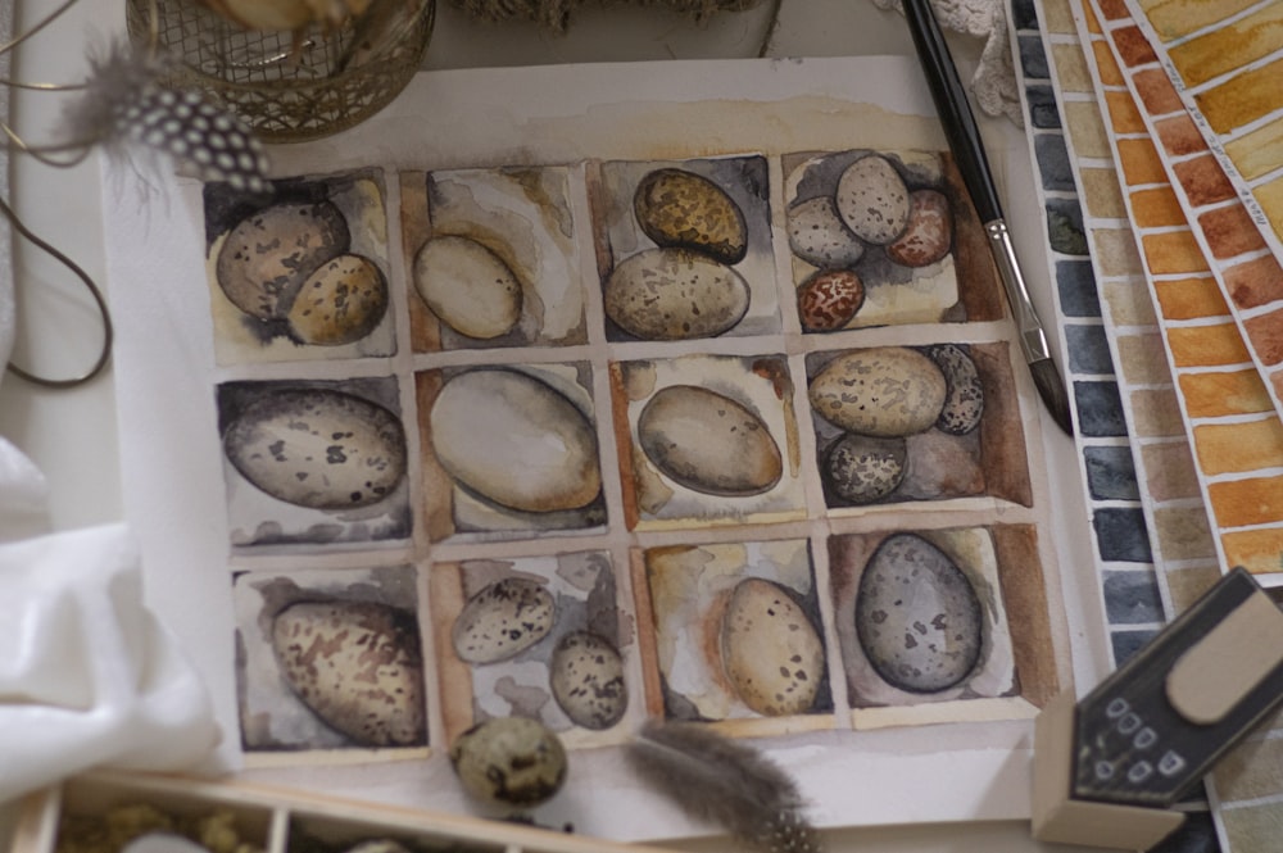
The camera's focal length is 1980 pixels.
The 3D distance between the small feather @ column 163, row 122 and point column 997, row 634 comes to 33.1 cm.
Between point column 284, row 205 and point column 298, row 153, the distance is 2.1 cm.
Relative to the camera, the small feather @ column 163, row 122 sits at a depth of 60.0 cm.
